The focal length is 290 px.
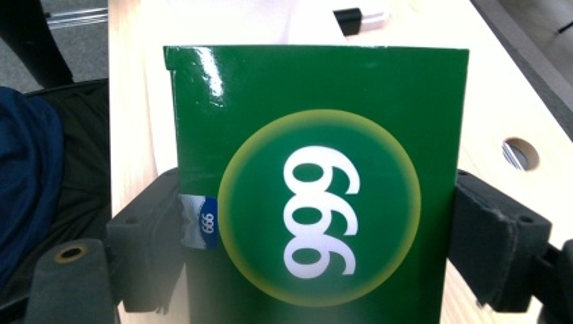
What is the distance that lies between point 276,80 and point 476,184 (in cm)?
6.0

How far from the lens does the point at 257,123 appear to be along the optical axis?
73 mm

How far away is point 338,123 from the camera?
0.239 feet

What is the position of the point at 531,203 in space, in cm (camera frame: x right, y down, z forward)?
(30.9, 5.2, 36.6)

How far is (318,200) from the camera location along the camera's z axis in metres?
0.076

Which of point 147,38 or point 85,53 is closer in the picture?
point 147,38

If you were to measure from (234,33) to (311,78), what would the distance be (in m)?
0.335

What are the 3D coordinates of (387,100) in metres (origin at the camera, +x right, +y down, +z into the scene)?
(0.025, -0.015, 0.072)

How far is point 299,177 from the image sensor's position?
7.5 cm

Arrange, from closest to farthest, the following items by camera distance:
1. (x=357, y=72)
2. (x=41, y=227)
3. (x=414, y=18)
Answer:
(x=357, y=72), (x=41, y=227), (x=414, y=18)

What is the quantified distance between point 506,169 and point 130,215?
0.453 meters

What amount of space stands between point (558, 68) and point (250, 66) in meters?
1.862

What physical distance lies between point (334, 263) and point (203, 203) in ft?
0.127

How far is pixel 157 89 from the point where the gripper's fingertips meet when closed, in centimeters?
36.2

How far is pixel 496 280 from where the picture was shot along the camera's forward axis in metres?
0.066

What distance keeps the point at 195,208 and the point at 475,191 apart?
0.073 meters

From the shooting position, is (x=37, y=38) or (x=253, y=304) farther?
(x=37, y=38)

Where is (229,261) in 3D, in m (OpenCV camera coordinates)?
(-0.016, 0.027, 0.080)

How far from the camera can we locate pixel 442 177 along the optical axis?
76 mm

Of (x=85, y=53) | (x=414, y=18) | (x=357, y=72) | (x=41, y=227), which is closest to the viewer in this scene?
(x=357, y=72)

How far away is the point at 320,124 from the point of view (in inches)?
2.87

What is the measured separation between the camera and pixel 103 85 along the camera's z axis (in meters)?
0.505

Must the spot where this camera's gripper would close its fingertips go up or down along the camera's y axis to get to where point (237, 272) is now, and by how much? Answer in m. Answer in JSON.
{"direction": "down", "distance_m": 0.024}

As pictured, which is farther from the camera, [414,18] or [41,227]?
[414,18]

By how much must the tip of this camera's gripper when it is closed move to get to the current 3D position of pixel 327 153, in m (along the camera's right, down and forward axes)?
(0.002, -0.009, -0.038)

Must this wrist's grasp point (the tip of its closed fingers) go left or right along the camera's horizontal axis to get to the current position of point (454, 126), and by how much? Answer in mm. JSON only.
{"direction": "right", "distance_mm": 34}

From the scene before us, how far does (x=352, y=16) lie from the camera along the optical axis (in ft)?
1.447
